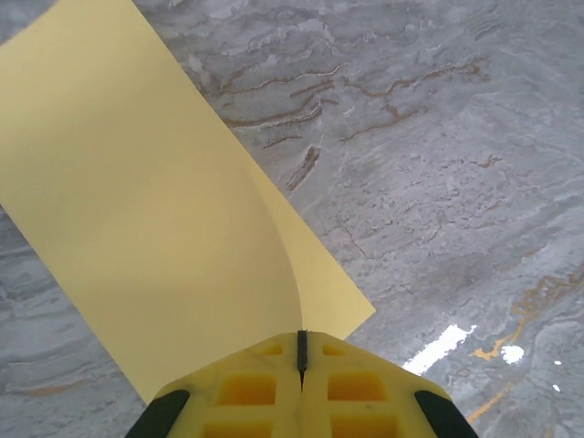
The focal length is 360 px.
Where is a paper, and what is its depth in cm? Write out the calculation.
Location: (183, 257)
Edges: (58, 282), (237, 141)
Span in pixels = sqrt((237 - 58)**2 + (282 - 141)**2) = 228 px
Actual span ~ 9.5 cm
Depth = focal length * actual span / span in pixels = 360 * 9.5 / 228 = 15.0 cm
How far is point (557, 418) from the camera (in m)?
0.156
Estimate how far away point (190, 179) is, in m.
0.158
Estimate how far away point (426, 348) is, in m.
0.155
